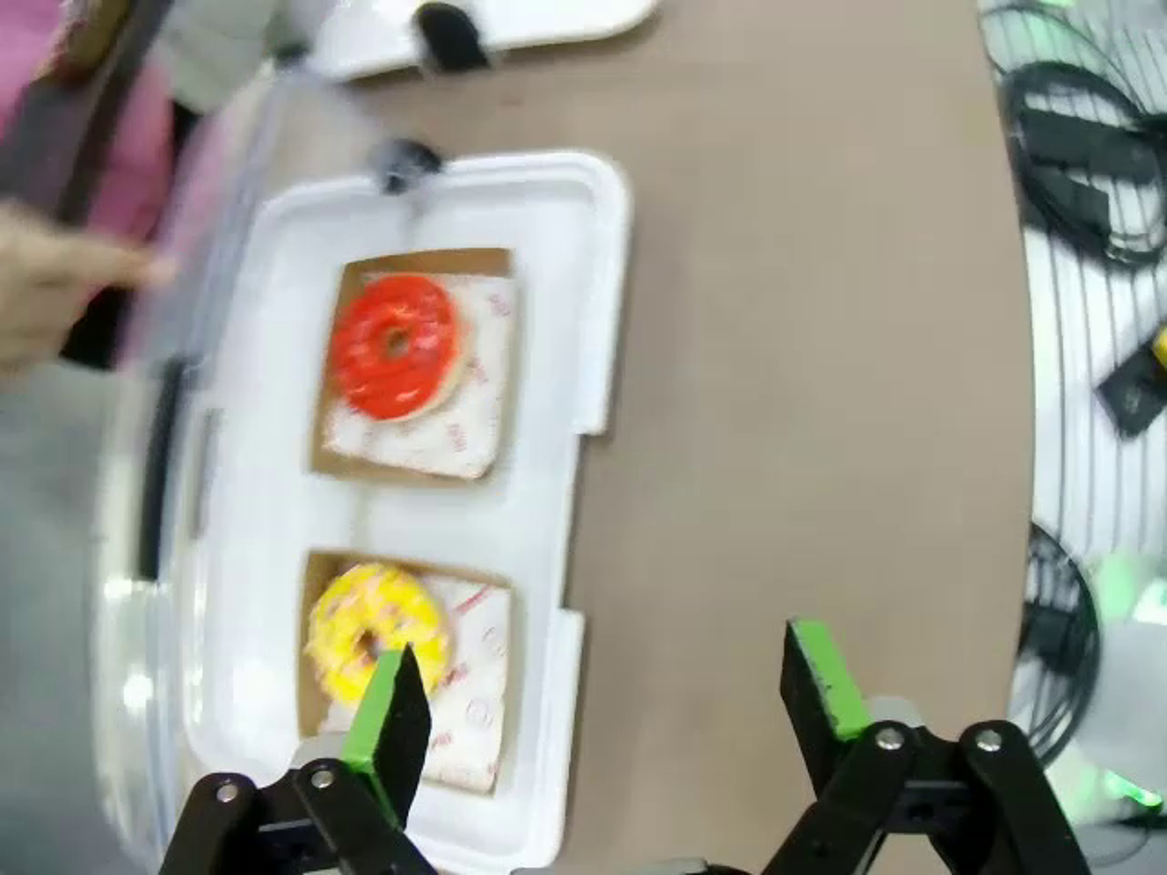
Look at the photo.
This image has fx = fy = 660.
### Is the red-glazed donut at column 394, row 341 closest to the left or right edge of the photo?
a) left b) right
a

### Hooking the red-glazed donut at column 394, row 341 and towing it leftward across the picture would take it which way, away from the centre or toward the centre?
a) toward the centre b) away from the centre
b

